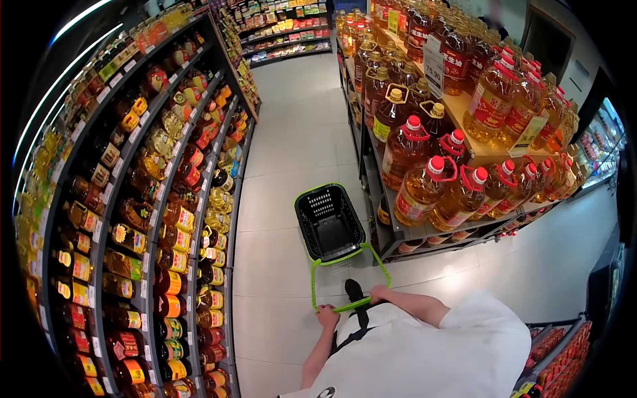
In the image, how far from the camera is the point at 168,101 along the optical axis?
3.356ft

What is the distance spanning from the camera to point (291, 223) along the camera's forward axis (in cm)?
186.0

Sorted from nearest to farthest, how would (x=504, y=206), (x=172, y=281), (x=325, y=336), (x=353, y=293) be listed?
1. (x=325, y=336)
2. (x=504, y=206)
3. (x=172, y=281)
4. (x=353, y=293)

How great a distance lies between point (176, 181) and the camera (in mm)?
1162

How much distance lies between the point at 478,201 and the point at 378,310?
48.9cm

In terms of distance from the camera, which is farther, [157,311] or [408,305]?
[157,311]

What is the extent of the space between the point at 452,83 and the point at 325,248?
57.95 inches

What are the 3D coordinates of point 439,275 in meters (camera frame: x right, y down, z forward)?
(1.017, 0.702, 1.472)

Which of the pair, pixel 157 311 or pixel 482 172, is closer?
pixel 482 172

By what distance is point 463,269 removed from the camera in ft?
4.74

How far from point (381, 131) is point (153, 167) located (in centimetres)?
135.9

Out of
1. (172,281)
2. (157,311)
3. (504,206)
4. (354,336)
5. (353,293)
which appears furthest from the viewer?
(353,293)

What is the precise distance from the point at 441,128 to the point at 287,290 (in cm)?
164.7

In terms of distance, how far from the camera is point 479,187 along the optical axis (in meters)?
0.51

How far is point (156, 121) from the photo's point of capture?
992 millimetres

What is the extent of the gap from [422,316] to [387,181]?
58.7 cm

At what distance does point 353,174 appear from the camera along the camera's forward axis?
197.2 centimetres

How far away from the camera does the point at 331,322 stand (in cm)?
63.3

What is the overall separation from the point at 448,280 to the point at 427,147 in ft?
4.64

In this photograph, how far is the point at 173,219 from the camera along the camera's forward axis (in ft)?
3.58

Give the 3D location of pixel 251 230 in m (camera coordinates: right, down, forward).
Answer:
(-0.678, 0.331, 1.812)

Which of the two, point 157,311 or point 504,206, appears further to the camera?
point 157,311

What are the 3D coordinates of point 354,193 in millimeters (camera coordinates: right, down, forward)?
(270, -15, 1797)
